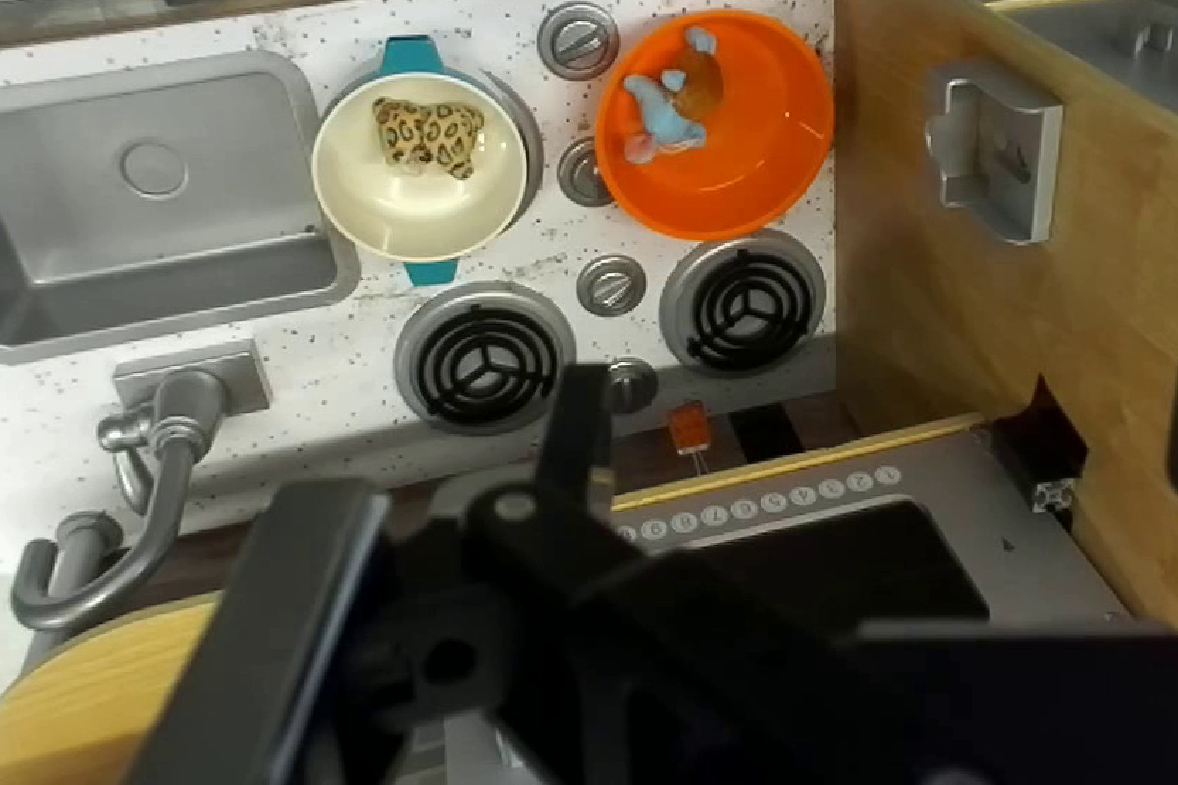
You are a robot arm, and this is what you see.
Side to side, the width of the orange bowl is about 15.7 cm.
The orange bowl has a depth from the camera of 73.7 cm.
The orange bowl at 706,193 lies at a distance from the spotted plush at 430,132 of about 19.2 cm.
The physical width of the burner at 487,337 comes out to 12.8 cm.
